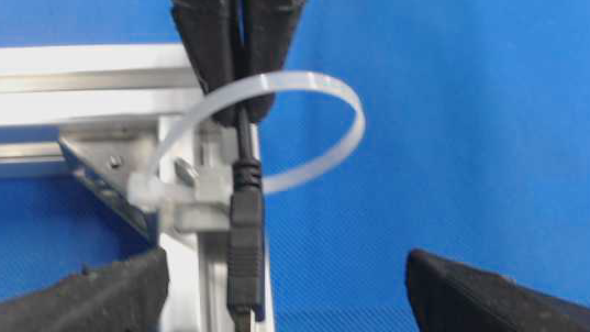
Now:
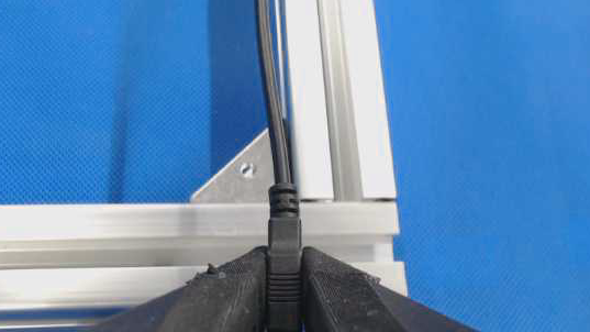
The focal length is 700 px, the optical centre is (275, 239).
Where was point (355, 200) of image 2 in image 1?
out of view
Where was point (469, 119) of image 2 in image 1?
out of view
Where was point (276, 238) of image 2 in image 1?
moved
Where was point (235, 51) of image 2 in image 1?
out of view
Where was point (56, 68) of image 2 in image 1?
out of view
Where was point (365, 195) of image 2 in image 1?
out of view
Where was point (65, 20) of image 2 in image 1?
out of view
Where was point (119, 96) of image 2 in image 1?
out of view
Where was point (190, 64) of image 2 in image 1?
out of view
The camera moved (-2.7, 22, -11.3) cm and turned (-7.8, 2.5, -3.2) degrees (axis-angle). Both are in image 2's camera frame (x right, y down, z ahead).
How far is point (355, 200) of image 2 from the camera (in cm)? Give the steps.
Same point in image 1: out of view, so can't triangulate
Estimated depth: about 20.7 cm
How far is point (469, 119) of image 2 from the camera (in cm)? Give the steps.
Same point in image 1: out of view, so can't triangulate
Estimated depth: about 25.3 cm
